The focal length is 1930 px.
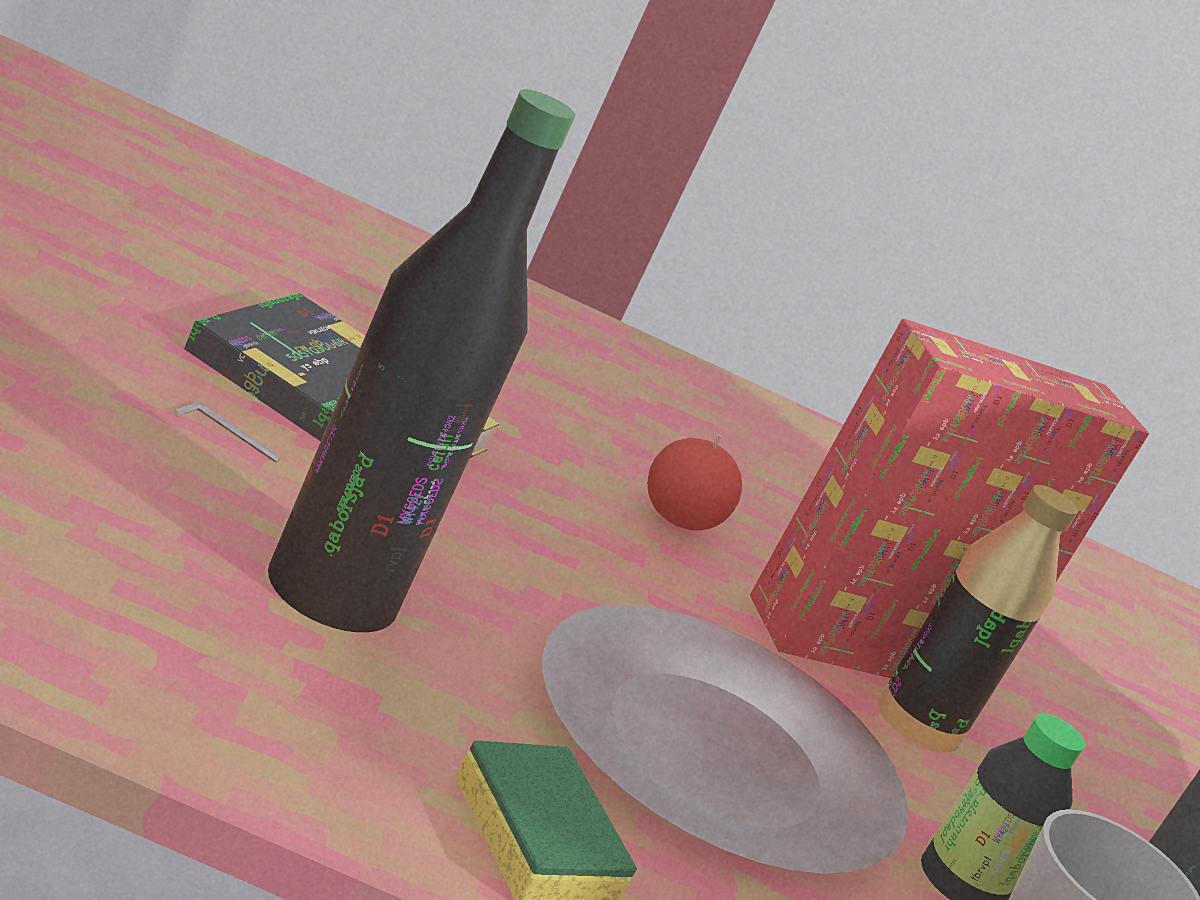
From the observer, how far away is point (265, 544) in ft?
3.54

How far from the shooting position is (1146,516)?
357.0cm

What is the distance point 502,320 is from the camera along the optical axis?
969mm

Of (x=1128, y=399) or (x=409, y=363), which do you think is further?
(x=1128, y=399)

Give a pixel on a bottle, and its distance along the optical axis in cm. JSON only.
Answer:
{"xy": [978, 625], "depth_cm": 116.2}

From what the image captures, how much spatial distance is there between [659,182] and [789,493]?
94.7 cm

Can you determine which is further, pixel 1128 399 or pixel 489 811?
pixel 1128 399

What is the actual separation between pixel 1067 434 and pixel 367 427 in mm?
453

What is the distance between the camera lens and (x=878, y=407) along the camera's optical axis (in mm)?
1188

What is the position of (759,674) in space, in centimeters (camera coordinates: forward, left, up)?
(116.5, -9.6, -13.6)

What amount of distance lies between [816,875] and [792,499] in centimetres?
45.9

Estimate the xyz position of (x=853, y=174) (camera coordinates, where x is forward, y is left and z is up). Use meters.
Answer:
(3.428, -0.451, 0.490)

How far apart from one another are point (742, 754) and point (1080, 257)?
2500mm

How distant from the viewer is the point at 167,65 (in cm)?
356.7

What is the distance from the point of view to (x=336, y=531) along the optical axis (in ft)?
3.32

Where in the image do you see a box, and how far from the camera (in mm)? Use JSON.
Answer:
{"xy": [933, 490], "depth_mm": 1186}

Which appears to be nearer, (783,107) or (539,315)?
(539,315)

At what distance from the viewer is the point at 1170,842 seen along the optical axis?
1.05m

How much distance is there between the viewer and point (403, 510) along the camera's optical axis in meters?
1.00
